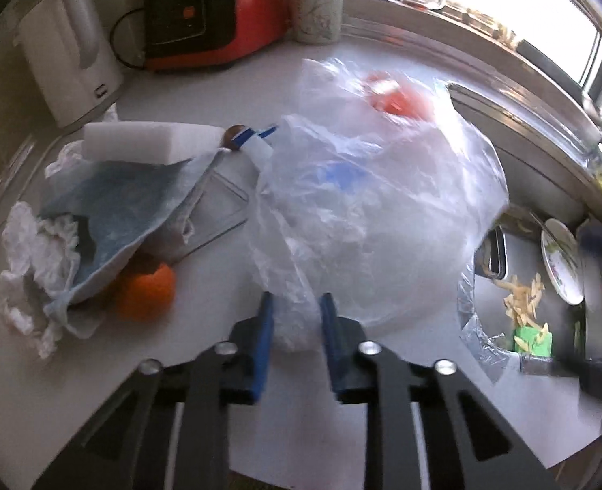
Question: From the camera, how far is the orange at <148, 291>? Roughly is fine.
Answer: ~11 cm.

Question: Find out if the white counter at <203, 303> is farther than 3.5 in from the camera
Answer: Yes.

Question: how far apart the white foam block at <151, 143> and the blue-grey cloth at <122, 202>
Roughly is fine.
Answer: ~4 cm.

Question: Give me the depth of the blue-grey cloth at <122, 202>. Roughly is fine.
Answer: ~11 cm.

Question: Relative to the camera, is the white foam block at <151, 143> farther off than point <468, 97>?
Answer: No.

